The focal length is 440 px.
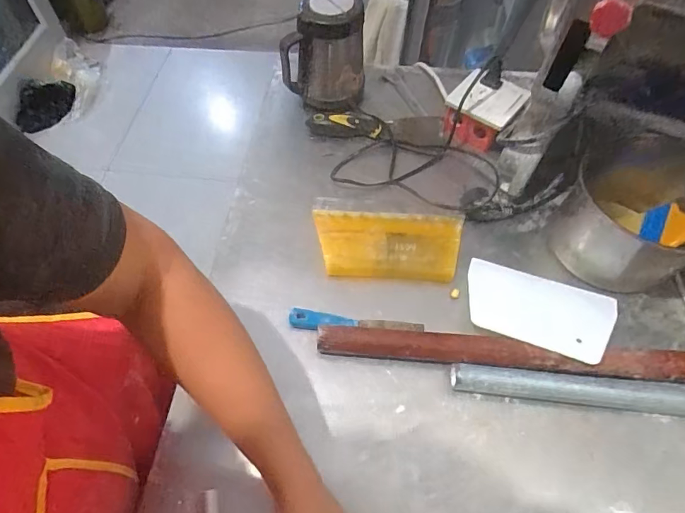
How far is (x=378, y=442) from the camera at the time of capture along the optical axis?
0.435m

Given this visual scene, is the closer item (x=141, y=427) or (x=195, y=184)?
(x=141, y=427)

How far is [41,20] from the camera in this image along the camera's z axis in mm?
1395

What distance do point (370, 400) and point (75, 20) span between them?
191.7 cm

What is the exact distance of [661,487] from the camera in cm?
42.7

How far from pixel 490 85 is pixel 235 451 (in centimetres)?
58.7

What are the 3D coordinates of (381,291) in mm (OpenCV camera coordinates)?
(42, 41, 519)

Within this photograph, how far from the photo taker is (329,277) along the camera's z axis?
0.526 m

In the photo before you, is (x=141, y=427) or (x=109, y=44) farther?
(x=109, y=44)

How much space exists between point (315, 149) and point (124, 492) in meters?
0.475

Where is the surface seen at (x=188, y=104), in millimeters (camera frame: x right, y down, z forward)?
(-602, -589, 1644)

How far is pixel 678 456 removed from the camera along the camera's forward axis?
44.2 cm

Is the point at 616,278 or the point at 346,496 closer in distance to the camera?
the point at 346,496

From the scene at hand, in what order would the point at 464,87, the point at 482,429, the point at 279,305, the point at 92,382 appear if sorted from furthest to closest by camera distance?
1. the point at 464,87
2. the point at 279,305
3. the point at 482,429
4. the point at 92,382

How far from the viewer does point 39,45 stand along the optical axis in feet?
4.619

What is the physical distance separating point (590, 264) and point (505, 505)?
0.266m

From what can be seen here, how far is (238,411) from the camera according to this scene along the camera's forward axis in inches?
12.81

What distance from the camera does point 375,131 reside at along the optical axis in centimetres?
63.6

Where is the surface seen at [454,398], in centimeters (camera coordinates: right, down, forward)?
(11.1, 14.7, 46.4)

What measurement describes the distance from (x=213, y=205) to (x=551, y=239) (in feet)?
4.083

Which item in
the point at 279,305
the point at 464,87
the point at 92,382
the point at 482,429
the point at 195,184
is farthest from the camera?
the point at 195,184

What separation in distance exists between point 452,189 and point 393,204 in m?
0.076

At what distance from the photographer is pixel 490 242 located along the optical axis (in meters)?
0.562
